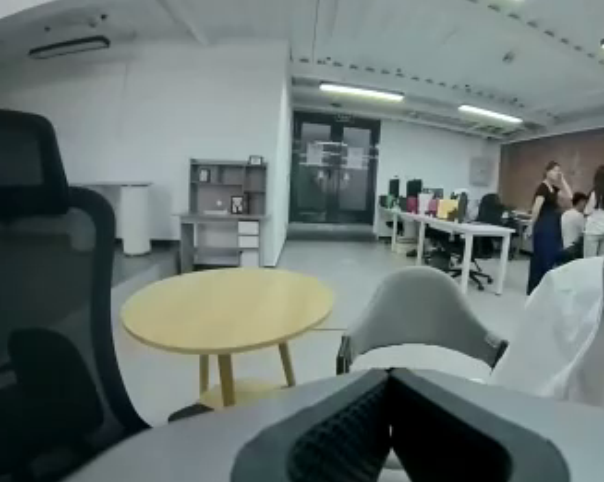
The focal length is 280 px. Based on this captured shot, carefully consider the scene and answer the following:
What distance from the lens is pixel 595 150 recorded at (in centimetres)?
254.1

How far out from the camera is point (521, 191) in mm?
4127

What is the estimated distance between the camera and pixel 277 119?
303.2 cm

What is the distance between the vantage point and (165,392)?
4.421 feet

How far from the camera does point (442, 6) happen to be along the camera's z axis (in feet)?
5.322

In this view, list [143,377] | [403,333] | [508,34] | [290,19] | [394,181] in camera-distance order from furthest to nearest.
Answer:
[394,181]
[290,19]
[508,34]
[143,377]
[403,333]

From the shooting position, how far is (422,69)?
10.104 ft

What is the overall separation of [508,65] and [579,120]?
1982 millimetres

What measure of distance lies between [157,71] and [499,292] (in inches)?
178.68

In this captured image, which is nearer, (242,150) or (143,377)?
(143,377)

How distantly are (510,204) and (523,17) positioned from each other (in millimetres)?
3860

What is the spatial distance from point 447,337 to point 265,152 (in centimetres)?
277.8

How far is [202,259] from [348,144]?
319.9 centimetres

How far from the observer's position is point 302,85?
159.32 inches

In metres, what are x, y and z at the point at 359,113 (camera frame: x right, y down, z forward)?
(0.916, -2.233, 4.504)

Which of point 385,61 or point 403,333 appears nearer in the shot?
point 403,333

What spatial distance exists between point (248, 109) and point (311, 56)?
1.210 m

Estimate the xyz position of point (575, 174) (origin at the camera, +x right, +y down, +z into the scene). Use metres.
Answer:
(4.244, -1.067, 2.952)

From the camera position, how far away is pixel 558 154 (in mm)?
3261

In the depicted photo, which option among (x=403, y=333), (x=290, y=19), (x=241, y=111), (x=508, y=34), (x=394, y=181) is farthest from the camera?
(x=394, y=181)

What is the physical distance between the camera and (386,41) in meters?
2.595

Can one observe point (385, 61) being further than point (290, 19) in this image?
Yes

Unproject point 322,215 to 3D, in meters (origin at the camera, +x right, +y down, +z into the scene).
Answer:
(0.364, -0.476, 5.153)
